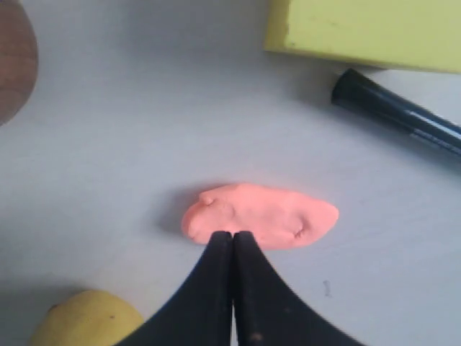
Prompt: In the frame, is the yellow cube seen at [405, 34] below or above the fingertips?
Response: Above.

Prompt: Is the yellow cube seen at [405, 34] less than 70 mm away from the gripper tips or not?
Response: No.

